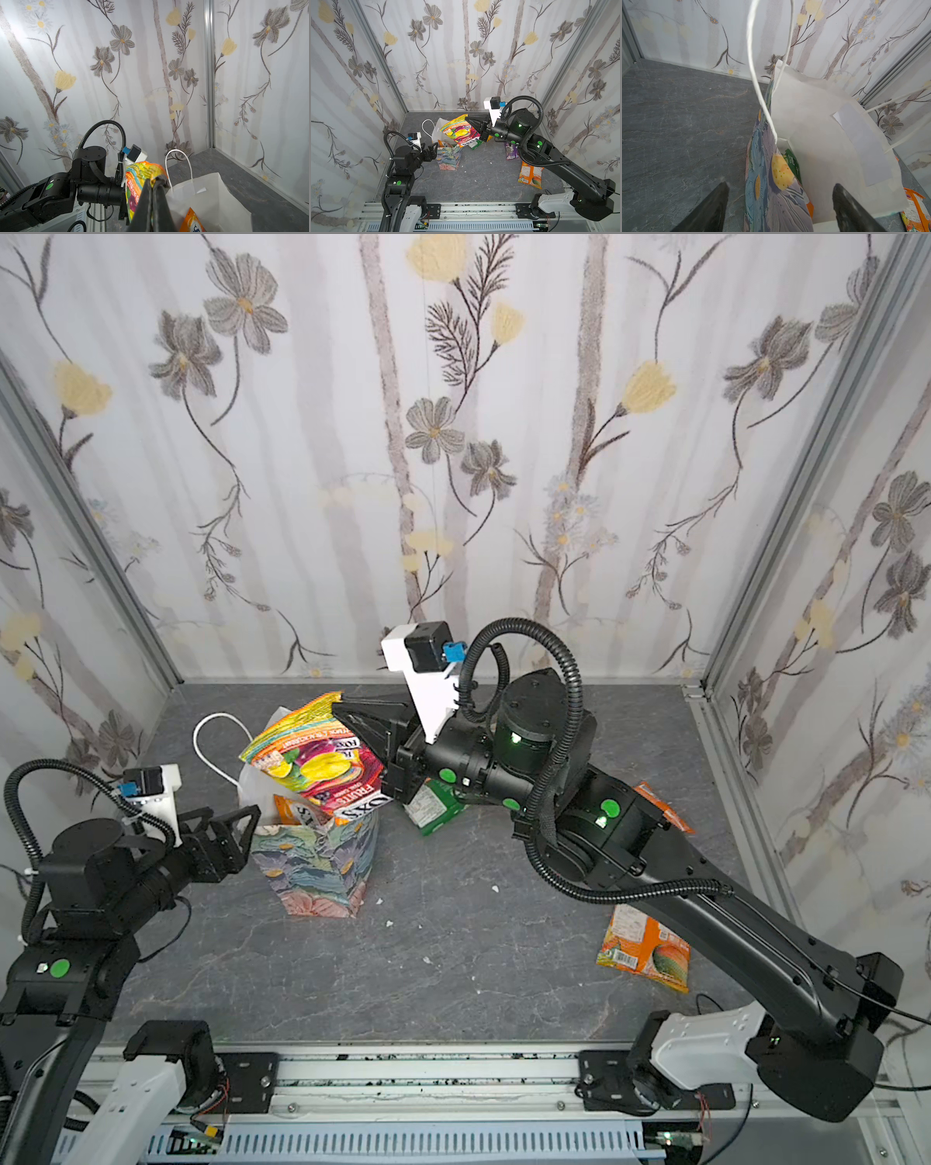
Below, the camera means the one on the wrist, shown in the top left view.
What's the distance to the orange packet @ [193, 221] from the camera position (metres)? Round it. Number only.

0.38

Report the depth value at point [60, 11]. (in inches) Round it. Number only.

18

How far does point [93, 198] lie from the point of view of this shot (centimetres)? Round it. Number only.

31

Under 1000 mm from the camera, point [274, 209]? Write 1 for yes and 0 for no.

1

